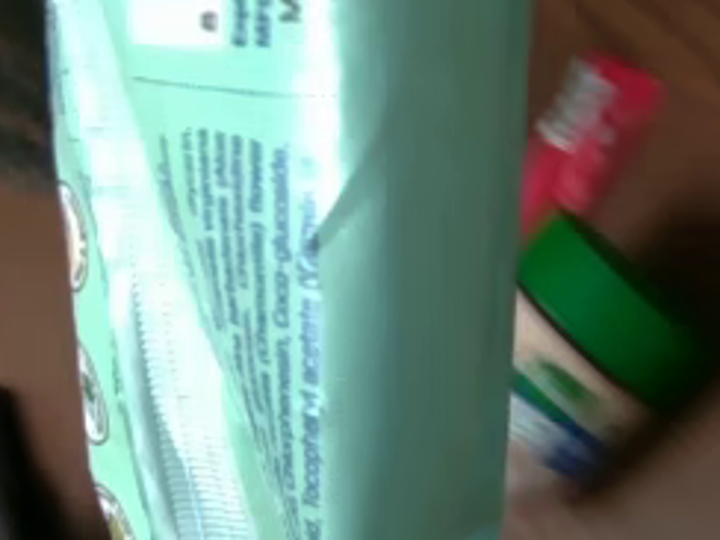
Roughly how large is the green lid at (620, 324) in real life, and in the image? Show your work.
Real size ≈ 6.7 cm
Edge pixels: (535, 238), (685, 389)
Apparent size = √((685 − 535)² + (389 − 238)²) = 213 px
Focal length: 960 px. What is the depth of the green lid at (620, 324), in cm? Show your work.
Depth = focal length × real size ÷ apparent size = 960 × 6.7 ÷ 213 = 30.2 cm
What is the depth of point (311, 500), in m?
0.071
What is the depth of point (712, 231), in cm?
32.8
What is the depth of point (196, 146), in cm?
7.3
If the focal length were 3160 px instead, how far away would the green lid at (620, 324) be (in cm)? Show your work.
Depth = focal length × real size ÷ apparent size = 3160 × 6.7 ÷ 213 = 99.4 cm
